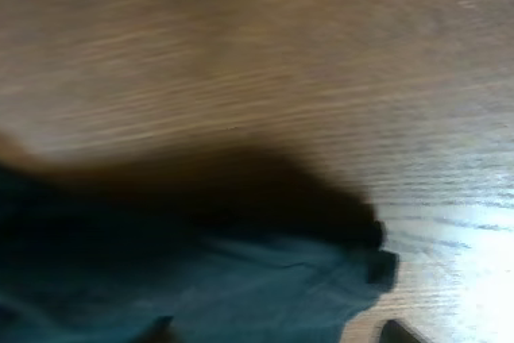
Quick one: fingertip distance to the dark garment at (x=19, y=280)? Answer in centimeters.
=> 16.1 centimeters.
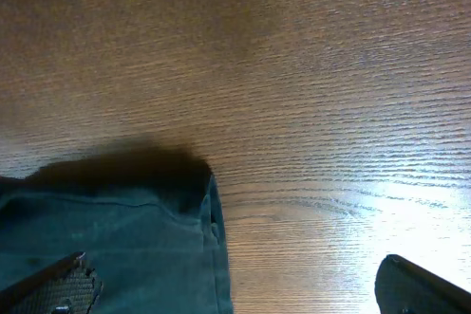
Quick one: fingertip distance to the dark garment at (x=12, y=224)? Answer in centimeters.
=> 20.9 centimeters.
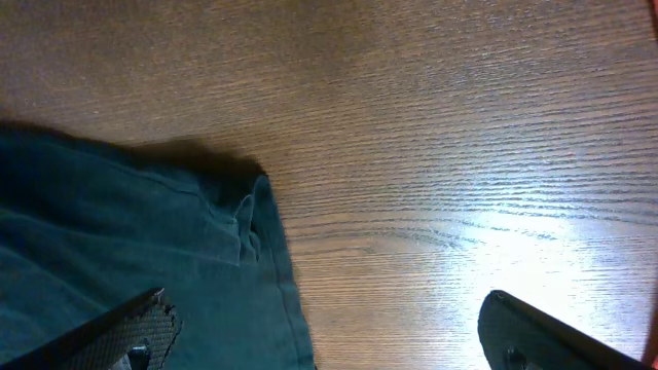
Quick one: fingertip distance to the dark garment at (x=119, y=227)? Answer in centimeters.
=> 17.6 centimeters.
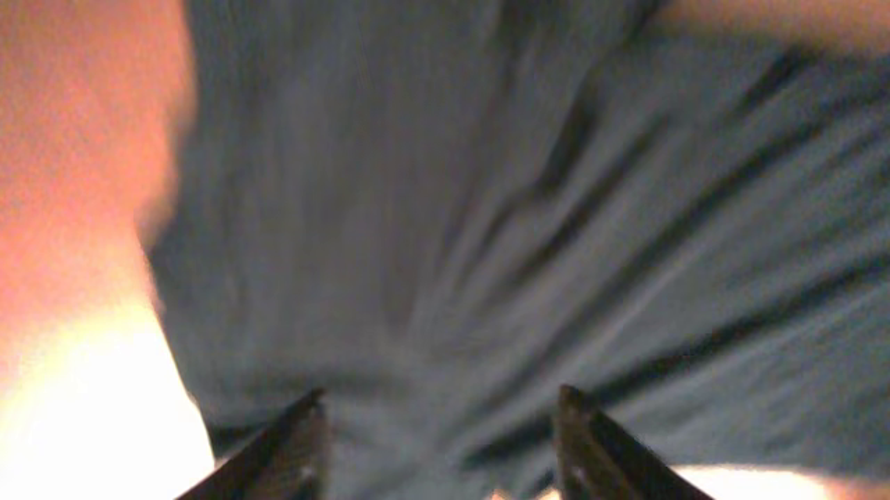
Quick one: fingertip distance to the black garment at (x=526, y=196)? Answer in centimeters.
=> 17.4 centimeters.
